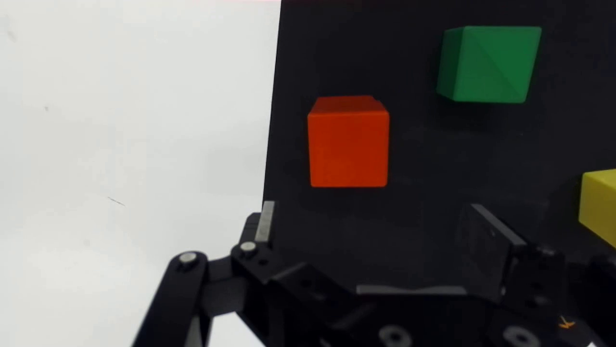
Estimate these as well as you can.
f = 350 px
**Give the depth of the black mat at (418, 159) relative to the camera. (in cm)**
about 32.9 centimetres

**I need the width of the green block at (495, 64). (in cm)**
about 6.7 centimetres

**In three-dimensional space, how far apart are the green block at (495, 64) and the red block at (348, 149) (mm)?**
about 119 millimetres

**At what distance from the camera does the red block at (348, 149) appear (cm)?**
about 22.0 centimetres

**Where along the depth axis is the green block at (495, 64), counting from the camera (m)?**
about 0.239 metres

